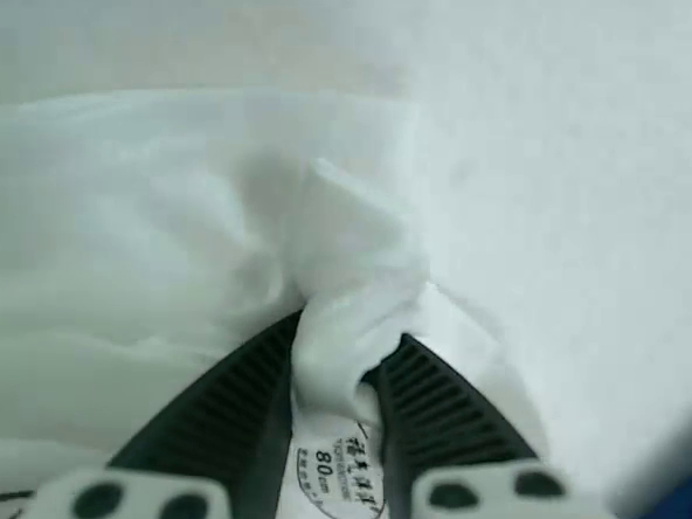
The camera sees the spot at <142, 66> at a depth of 11.8cm.
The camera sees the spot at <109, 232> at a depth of 12.4cm.
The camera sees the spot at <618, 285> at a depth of 13.3cm.
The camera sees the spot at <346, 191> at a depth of 11.9cm.
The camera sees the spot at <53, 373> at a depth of 13.3cm.
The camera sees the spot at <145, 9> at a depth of 11.4cm.
